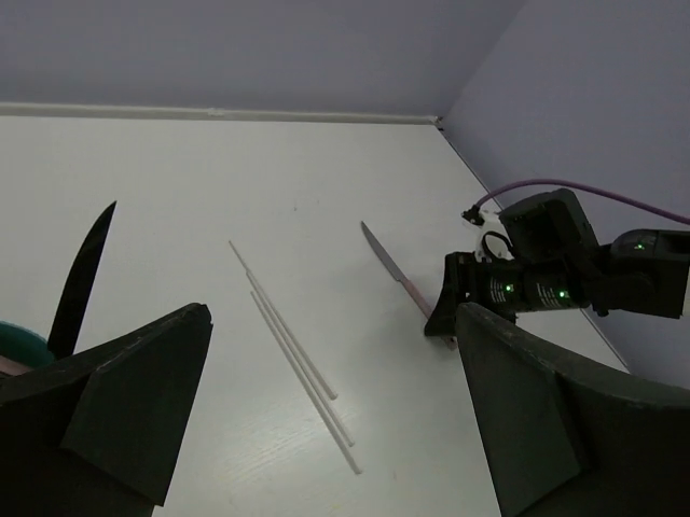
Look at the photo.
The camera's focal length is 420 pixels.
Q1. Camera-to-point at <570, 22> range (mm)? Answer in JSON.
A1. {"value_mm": 747}

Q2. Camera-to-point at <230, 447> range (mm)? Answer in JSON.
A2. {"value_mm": 385}

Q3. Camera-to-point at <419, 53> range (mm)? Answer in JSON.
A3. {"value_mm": 799}

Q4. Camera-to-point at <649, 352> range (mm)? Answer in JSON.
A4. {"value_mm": 736}

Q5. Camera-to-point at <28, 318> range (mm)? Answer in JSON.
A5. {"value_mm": 379}

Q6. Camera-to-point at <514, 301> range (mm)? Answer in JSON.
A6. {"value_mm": 447}

